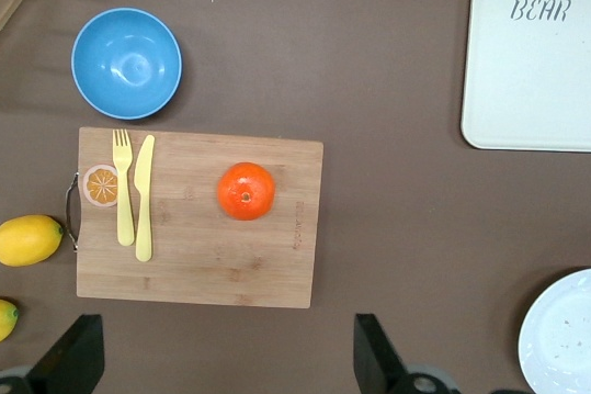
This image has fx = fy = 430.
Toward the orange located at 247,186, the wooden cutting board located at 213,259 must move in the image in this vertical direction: up.
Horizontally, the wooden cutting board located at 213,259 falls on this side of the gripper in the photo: left
